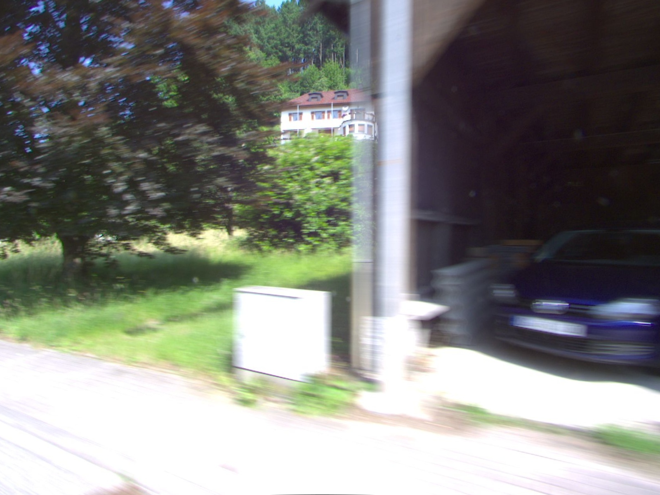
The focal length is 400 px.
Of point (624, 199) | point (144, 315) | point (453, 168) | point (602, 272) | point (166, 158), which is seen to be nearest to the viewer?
point (602, 272)

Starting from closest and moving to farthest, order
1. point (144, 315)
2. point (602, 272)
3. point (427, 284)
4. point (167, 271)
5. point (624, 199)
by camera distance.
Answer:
point (602, 272) → point (427, 284) → point (144, 315) → point (167, 271) → point (624, 199)

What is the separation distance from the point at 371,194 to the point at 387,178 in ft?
1.76

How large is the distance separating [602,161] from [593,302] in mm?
13580

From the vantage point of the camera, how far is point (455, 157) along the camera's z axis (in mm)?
6644

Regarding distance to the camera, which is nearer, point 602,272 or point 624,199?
point 602,272

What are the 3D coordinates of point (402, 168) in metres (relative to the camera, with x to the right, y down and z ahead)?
(0.67, -0.70, 3.76)

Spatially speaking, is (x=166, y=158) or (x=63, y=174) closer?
(x=63, y=174)

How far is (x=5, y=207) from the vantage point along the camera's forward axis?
7190 mm

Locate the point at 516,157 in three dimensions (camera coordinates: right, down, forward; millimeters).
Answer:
(5268, -2427, 11606)

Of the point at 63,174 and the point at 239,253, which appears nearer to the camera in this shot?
the point at 63,174

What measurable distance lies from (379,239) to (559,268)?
216cm

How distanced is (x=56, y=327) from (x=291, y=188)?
1029cm

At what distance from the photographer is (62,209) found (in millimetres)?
8215

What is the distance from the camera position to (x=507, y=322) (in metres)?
4.31

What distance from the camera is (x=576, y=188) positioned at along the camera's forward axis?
15.5 m

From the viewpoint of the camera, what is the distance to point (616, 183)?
48.6 feet

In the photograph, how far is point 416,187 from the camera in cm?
515

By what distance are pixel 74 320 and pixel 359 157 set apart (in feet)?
18.5

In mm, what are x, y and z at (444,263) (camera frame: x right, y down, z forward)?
(1681, 232, 6018)

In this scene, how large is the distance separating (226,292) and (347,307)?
14.2 feet

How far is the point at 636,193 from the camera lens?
573 inches

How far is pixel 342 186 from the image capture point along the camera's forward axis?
16.9 meters
